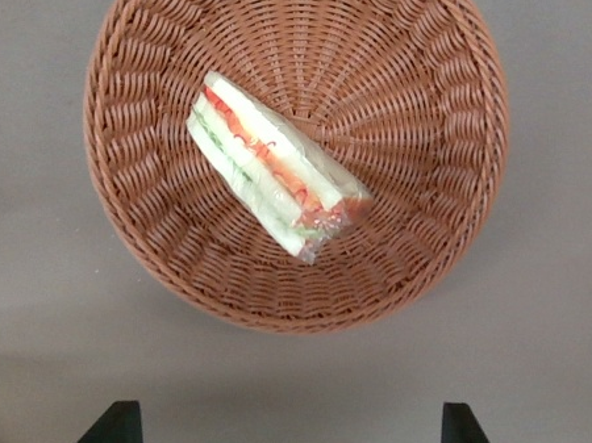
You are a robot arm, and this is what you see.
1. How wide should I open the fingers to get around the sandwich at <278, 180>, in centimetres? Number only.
5.7
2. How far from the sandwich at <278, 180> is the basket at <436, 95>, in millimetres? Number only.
154
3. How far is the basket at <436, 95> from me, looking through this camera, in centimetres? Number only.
38.4
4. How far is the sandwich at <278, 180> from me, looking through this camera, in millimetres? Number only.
306
